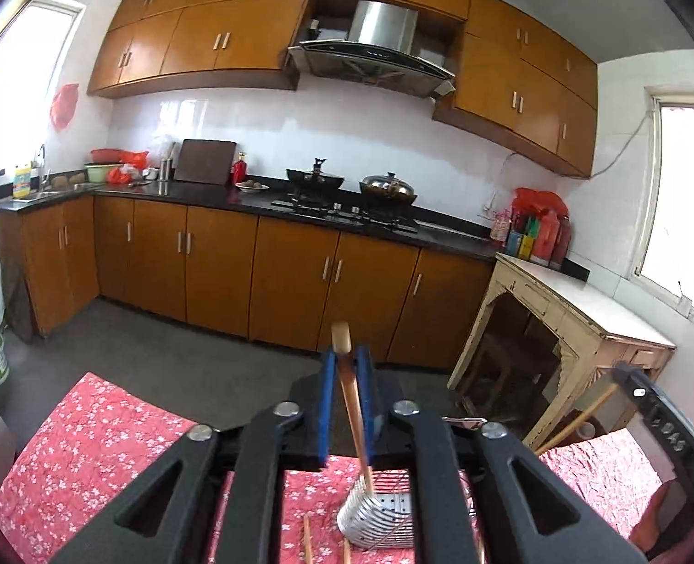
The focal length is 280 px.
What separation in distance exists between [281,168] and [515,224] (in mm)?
1590

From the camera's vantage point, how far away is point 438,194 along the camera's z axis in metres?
1.718

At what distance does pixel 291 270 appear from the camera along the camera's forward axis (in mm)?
1302

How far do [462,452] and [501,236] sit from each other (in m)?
1.956

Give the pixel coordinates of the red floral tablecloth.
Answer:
(96, 443)

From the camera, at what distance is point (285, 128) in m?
1.563

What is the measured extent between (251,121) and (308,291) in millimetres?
1176

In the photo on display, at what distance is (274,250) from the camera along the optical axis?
1264 mm

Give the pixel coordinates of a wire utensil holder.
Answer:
(393, 512)

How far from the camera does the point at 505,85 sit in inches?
43.88

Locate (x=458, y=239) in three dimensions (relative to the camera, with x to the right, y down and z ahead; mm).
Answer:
(635, -244, 1518)

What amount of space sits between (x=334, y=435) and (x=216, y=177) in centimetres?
159.5

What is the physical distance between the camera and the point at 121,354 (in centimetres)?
104.8

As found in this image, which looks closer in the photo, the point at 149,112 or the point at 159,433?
the point at 159,433

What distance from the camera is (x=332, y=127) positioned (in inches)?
61.73

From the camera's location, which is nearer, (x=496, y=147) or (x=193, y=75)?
(x=193, y=75)

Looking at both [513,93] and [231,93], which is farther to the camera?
[231,93]

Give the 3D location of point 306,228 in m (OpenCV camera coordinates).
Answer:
(-0.180, -0.237, 1.228)

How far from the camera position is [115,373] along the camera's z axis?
0.925 m
